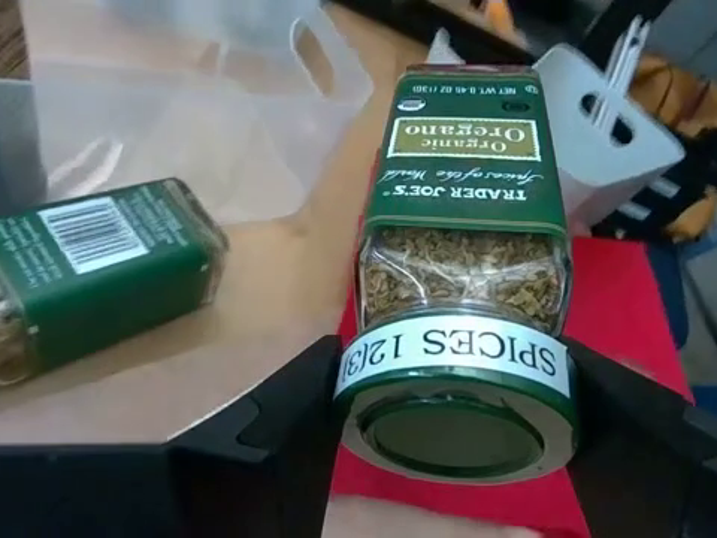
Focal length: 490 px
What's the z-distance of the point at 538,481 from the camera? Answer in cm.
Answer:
20.9 cm.
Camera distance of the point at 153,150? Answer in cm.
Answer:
19.4 cm.
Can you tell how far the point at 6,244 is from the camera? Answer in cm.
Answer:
15.6 cm.
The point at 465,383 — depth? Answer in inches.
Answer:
2.8 in.
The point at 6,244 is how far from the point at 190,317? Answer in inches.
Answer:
2.8 in.
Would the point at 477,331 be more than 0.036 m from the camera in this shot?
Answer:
Yes.
